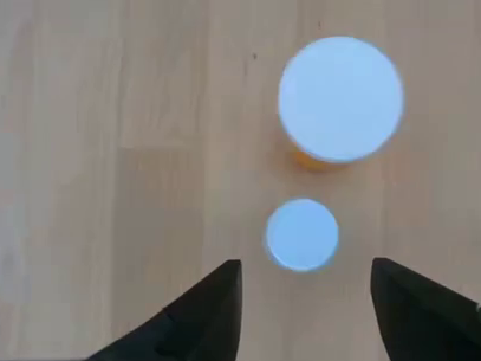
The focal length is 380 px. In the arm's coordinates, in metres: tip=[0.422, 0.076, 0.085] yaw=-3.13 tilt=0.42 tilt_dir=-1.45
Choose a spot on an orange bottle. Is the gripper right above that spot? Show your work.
Orange bottle: pixel (340, 101)
Spot straight below the gripper: (310, 266)
Gap right in the picture ≈ 0.011 m
Gap up in the picture ≈ 0.059 m
Picture right, in the arm's axes = (cos(yaw), sin(yaw)) = (cos(-3.13), sin(-3.13)) = (-1.000, -0.012)
Picture up, in the arm's axes = (-sin(yaw), cos(yaw)) = (0.012, -1.000)
Move = gap right * picture right + gap up * picture up = 0.011 * (-1.000, -0.012) + 0.059 * (0.012, -1.000) = (-0.010, -0.059) m
Target = tip + move = (0.422, 0.076) + (-0.010, -0.059) = (0.412, 0.017) m
Length of the move = sqrt((-0.010)^2 + (-0.059)^2) = 0.060 m
Lined up (within 0.02 m)? 0.060 >= 0.02, so no
